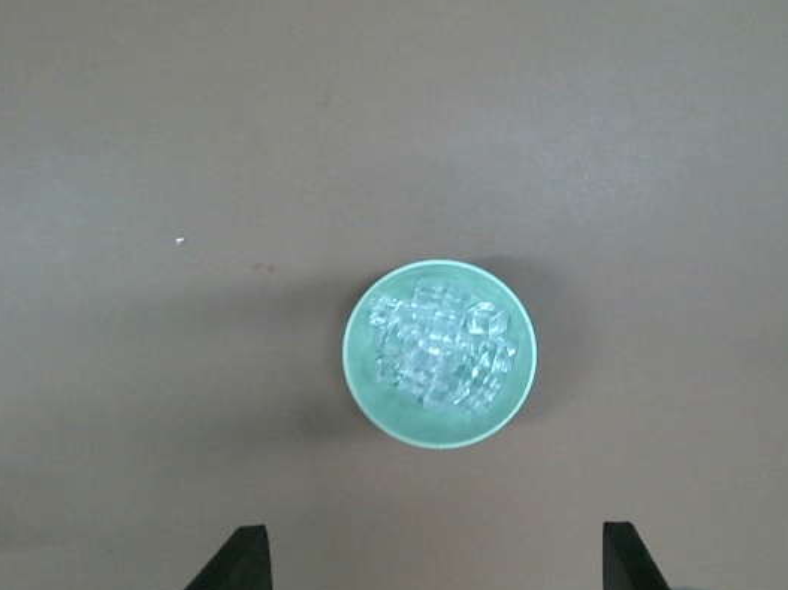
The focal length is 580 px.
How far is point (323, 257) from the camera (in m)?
0.442
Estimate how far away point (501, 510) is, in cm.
47.9
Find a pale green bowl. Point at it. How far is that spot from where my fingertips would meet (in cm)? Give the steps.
Where the fingertips would meet: at (436, 535), depth ≈ 16.4 cm
Pale green bowl: at (392, 411), depth ≈ 42.9 cm
Forward = object depth − fingertip depth = 42.9 − 16.4 = 26.5 cm
Right of the fingertips ≈ -5.0 cm
Down from the fingertips ≈ 0.4 cm
Total distance = √(forward² + right² + down²) = √(26.5² + (-5.0)² + 0.4²) = 27.0 cm
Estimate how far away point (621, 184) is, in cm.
43.1
